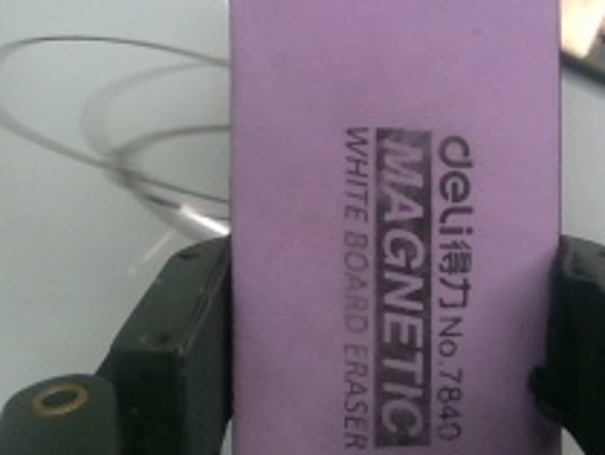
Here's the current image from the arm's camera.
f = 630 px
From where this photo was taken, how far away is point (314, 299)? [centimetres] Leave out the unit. 9.3
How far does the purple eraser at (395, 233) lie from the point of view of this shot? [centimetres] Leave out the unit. 9.2
